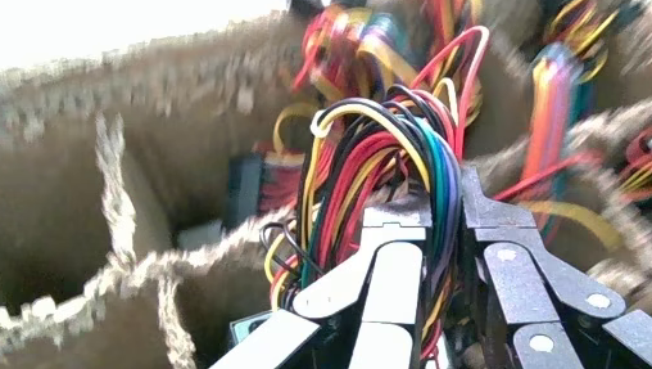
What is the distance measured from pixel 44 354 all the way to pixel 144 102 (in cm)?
11.2

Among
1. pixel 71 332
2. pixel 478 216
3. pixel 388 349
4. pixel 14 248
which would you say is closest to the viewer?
pixel 388 349

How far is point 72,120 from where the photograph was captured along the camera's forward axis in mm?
258

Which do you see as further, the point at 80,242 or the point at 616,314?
the point at 80,242

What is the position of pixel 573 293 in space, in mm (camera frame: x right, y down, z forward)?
(44, 19, 94)

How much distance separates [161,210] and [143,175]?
2.9cm

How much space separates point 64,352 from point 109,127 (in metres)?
0.100

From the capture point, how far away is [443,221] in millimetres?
131

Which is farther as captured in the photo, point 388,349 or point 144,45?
point 144,45

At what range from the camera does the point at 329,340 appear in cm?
9.6

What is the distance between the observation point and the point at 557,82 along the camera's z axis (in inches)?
8.71

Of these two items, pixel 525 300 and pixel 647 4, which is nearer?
pixel 525 300

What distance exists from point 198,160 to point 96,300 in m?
0.113

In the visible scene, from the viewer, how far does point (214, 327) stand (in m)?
0.257

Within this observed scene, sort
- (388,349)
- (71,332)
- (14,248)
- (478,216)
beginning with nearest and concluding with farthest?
1. (388,349)
2. (478,216)
3. (71,332)
4. (14,248)

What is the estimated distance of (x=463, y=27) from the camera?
262 mm

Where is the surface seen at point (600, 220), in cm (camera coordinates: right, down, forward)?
(12.0, 1.6, 23.1)

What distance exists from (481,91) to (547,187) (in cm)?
7.9

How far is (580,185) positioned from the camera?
0.234m

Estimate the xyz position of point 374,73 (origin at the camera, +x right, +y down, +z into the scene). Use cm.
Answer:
(2.1, -4.8, 24.2)

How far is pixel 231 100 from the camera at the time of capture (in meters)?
0.282

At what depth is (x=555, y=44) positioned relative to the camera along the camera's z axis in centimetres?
30.4

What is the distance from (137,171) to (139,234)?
0.061m
